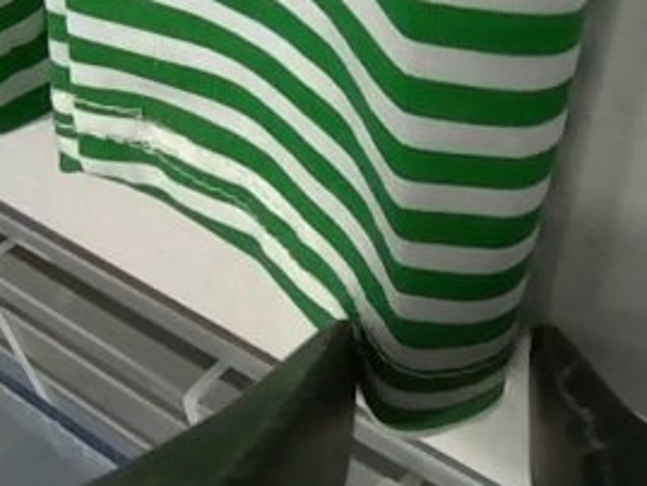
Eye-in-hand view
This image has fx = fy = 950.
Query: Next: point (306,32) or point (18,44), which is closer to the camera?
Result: Point (306,32)
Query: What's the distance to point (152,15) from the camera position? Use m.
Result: About 0.148 m
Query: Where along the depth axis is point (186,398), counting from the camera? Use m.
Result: About 0.271 m
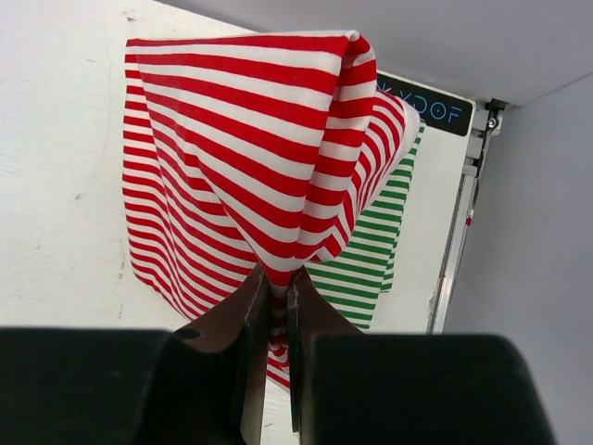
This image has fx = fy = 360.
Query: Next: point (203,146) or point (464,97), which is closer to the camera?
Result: Point (203,146)
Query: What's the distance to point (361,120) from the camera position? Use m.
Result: About 0.120 m
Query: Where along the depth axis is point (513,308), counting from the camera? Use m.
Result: About 0.301 m
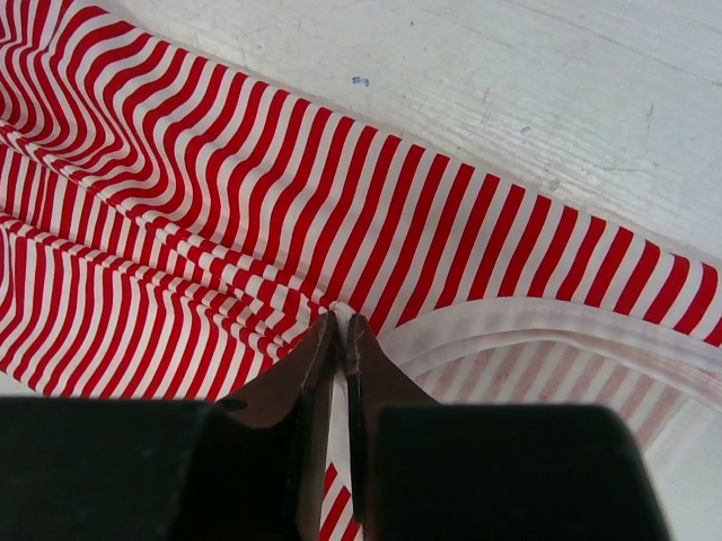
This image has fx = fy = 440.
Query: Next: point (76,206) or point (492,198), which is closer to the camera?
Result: Point (492,198)
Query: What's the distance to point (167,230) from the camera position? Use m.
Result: About 0.191 m
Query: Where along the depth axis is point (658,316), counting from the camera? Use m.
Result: About 0.154 m
